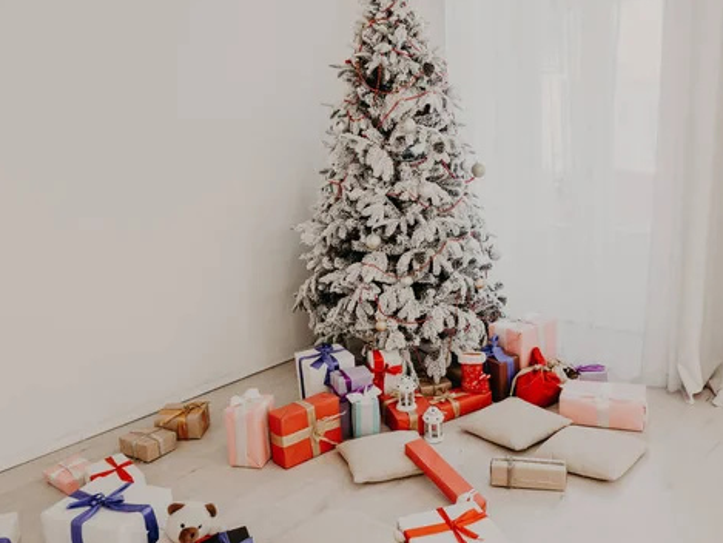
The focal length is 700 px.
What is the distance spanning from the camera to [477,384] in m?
3.02

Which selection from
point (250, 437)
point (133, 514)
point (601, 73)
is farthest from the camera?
point (601, 73)

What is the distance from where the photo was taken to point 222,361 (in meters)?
3.48

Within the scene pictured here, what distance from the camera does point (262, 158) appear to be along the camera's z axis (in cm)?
351

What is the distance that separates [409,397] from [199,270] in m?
1.18

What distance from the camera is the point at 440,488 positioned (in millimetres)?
2342

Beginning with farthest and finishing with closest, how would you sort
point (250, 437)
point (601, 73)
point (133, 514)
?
point (601, 73) > point (250, 437) > point (133, 514)

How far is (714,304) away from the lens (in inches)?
119

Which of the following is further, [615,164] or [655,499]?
[615,164]

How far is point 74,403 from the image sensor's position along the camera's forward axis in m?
2.96

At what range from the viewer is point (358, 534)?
205cm

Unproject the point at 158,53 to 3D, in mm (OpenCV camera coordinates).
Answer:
(-869, -934, 3067)

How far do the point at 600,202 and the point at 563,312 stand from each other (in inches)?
23.3

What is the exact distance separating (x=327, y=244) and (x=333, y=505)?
1.23m

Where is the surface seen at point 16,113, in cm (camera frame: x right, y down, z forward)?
(-128, -59, 268)

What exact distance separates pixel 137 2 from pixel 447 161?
1.45 meters

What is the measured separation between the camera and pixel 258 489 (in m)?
2.50

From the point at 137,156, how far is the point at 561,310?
2.14 meters

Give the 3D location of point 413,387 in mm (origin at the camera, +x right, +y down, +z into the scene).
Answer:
(216, 478, 2873)

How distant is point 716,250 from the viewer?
2972 mm

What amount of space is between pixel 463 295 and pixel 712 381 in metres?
1.17

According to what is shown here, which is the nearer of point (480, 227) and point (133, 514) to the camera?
point (133, 514)

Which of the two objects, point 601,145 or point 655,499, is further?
point 601,145
